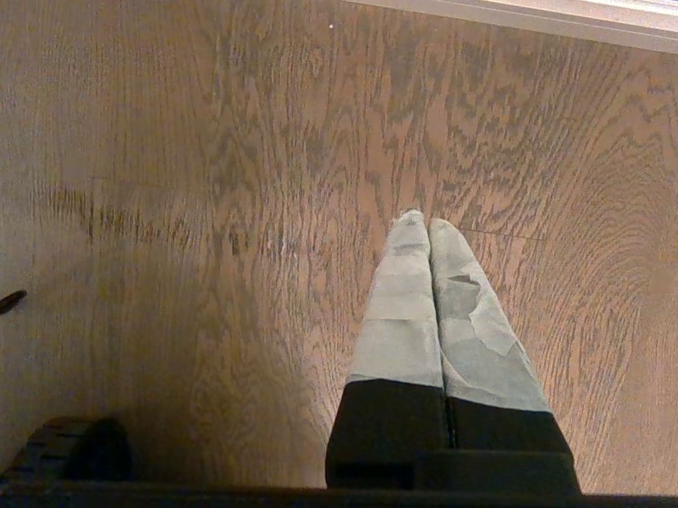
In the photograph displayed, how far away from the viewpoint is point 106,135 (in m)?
0.537

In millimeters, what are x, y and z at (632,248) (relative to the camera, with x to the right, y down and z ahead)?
(357, -7, 516)

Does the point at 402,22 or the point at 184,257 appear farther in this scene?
the point at 184,257

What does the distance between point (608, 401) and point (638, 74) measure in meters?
0.405

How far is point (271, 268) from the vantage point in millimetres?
550

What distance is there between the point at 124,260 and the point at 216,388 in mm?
191

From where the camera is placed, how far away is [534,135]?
49.7 cm

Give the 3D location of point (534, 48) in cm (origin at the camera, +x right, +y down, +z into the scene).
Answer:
(21.6, -22.7, 47.9)

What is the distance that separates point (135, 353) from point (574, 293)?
1.796ft

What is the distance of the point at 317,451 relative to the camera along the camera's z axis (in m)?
0.592

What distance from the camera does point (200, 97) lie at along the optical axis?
0.520 metres

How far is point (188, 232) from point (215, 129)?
0.123 m

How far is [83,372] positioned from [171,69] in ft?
1.262

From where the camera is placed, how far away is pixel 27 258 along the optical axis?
57.3 cm

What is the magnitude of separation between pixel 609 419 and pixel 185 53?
68.5 cm

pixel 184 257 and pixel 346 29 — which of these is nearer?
pixel 346 29

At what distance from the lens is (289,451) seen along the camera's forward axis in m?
0.596

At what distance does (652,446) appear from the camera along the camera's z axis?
22.26 inches

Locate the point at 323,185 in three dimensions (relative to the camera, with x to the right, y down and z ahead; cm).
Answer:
(-1.6, -7.9, 52.7)

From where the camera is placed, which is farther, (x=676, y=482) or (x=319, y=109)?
(x=676, y=482)

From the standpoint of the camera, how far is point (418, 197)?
52.1 cm
